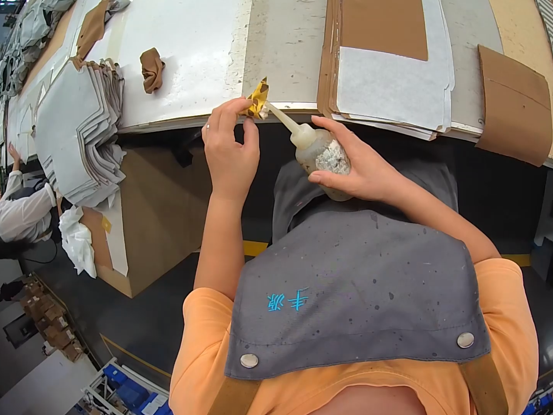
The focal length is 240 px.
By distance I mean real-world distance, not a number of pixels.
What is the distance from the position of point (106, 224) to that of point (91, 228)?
0.11 m

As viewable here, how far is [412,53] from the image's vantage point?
9.99 inches

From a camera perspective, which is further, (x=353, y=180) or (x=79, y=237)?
(x=79, y=237)

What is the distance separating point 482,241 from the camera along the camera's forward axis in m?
0.24

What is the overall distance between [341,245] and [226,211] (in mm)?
153

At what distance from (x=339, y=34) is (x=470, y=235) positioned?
35.1 cm

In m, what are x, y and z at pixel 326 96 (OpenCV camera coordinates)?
(0.071, -0.160, 0.312)

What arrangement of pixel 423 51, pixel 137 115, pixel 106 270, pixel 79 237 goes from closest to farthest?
pixel 423 51
pixel 137 115
pixel 79 237
pixel 106 270

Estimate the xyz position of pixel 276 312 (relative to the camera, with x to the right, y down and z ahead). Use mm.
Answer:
(-1, 94, 200)

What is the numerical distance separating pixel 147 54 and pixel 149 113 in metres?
0.13

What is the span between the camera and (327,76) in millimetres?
306

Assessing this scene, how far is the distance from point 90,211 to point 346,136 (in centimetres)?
73.6

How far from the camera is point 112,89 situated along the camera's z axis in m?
0.38

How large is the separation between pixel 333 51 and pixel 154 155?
695 mm

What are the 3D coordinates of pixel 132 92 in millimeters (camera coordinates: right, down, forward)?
(-329, -259, 419)

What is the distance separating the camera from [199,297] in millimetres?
271

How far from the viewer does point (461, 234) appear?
0.805 feet

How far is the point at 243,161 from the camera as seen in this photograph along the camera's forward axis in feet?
0.93

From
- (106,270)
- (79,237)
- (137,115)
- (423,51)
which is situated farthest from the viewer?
(106,270)

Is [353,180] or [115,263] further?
[115,263]

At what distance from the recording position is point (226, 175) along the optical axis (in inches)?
11.11

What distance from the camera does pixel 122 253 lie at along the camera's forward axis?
563 millimetres

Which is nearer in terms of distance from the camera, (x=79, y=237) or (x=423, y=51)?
(x=423, y=51)
